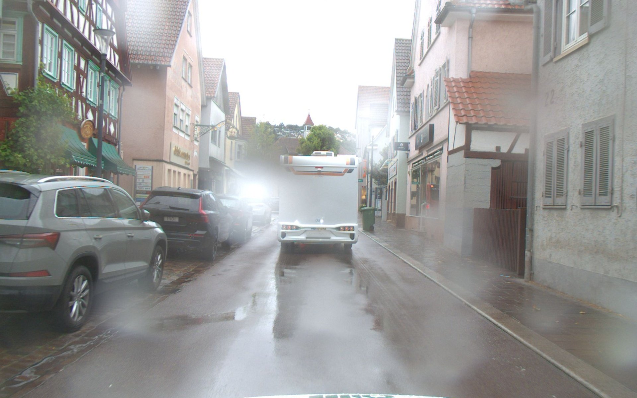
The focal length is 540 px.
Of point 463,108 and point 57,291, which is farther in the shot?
point 463,108

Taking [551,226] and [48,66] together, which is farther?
[48,66]

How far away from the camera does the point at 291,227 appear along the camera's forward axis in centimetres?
1444

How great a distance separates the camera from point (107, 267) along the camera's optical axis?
6339 mm

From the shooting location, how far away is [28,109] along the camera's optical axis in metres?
13.8

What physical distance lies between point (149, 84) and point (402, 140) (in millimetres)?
14272

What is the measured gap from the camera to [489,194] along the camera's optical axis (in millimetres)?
15128

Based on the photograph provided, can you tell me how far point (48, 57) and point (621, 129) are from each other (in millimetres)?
14491

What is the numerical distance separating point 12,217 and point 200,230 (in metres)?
7.20

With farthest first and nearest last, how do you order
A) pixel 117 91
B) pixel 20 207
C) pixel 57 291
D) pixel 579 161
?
pixel 117 91 > pixel 579 161 > pixel 57 291 > pixel 20 207

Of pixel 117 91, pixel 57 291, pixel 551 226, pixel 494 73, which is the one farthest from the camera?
pixel 117 91

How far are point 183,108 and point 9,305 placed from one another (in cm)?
2660

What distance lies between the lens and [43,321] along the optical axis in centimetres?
503

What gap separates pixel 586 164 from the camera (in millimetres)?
8354

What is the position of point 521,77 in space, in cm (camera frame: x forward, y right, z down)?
(1677, 620, -352)

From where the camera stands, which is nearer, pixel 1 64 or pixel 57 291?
pixel 57 291

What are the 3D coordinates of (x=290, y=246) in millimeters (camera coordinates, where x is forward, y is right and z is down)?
(14511, -891, 1303)

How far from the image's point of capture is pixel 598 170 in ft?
26.3

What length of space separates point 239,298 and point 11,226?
11.7 ft

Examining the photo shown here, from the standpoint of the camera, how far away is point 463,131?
15.7 metres

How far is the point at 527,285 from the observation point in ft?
31.3

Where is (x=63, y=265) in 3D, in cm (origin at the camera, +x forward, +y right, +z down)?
(546, -265, 67)

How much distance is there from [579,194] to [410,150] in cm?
1912
